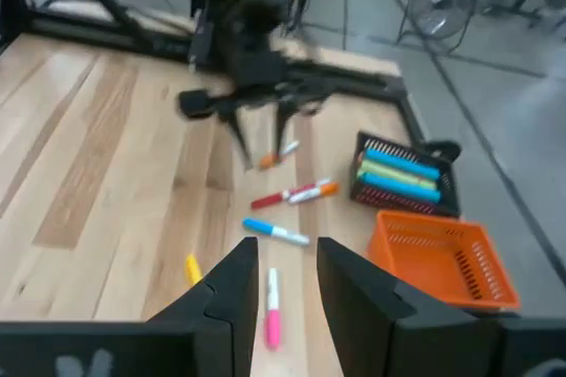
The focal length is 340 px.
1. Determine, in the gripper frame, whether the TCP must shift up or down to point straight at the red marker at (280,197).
Down.
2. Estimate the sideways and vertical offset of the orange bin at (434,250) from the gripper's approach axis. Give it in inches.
Right: 9.4 inches, down: 7.4 inches.
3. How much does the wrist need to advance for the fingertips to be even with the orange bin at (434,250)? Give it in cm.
31.5 centimeters.
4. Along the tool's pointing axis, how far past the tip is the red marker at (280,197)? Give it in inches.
13.7 inches.
